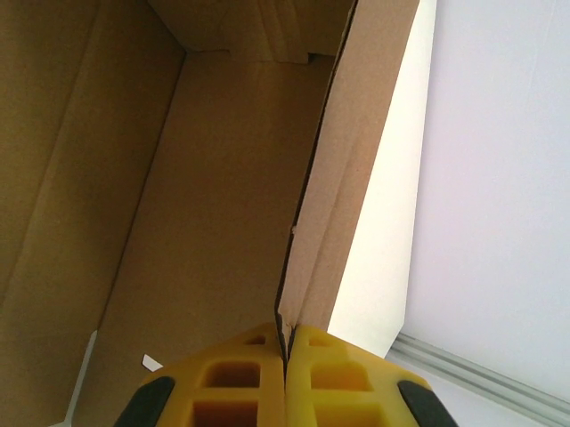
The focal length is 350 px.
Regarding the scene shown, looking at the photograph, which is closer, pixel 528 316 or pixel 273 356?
pixel 273 356

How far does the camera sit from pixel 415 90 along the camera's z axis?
425mm

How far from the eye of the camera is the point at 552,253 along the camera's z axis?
46.1 cm

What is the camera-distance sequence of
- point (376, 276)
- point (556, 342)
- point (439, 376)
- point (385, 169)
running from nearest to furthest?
point (385, 169)
point (376, 276)
point (556, 342)
point (439, 376)

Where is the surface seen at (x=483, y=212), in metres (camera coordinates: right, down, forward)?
(0.284, -0.002, 0.500)

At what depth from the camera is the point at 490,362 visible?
60.2 centimetres

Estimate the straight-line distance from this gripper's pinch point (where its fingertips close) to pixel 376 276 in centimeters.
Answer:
38.6

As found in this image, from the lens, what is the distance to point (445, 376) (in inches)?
25.06

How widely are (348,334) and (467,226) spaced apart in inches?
10.13

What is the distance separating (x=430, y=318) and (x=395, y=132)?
40.1cm

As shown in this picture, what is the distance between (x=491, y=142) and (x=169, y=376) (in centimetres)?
50.3

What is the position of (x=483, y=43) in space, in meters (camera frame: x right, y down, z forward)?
(0.237, -0.206, 0.416)

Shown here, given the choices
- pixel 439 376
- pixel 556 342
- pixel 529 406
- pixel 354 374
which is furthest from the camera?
pixel 439 376

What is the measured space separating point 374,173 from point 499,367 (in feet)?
1.53

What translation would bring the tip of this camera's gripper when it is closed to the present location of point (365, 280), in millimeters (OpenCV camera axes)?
(95, 47, 332)

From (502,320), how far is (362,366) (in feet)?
1.98

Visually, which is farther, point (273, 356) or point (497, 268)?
point (497, 268)

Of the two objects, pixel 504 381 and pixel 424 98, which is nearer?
pixel 424 98

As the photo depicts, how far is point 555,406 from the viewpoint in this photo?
21.76 inches

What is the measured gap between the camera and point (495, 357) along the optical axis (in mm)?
590

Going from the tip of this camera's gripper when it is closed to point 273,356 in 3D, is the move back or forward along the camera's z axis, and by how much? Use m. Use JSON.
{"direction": "back", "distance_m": 0.021}

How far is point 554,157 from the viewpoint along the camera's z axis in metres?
0.42

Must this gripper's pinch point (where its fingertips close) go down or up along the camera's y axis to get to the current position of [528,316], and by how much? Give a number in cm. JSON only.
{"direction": "down", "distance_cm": 12.0}

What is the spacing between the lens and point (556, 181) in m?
0.42

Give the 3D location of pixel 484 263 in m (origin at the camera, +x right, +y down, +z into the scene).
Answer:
(0.305, 0.078, 0.531)

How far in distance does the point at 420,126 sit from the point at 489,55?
11.1cm

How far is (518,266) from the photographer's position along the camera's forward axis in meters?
0.50
